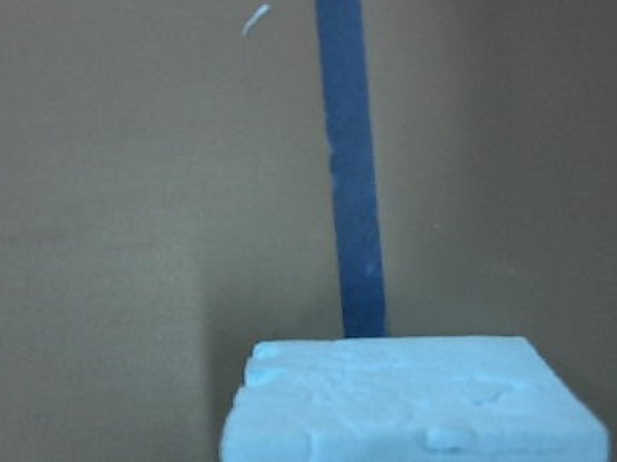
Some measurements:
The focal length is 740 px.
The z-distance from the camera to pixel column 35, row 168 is 0.166 m.
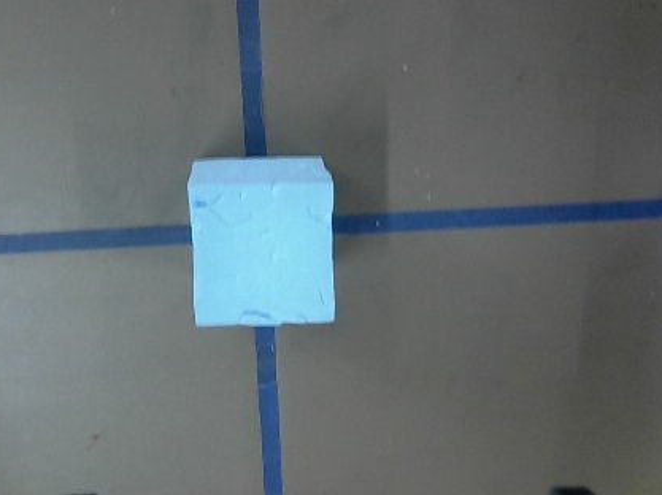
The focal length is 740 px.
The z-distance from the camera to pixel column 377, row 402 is 0.393 m.
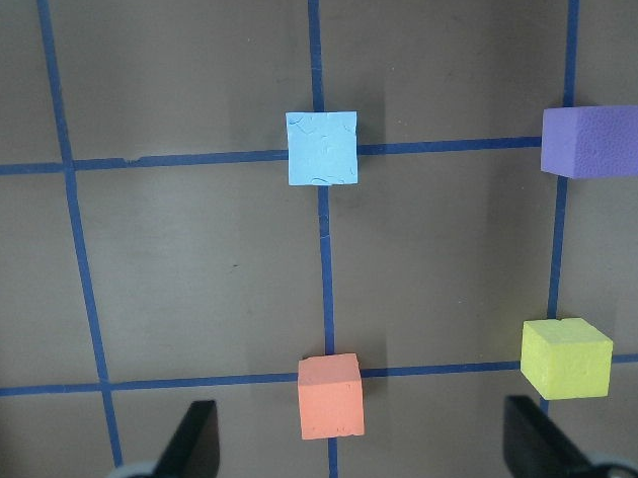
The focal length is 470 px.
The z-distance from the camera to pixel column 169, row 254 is 0.475 m.
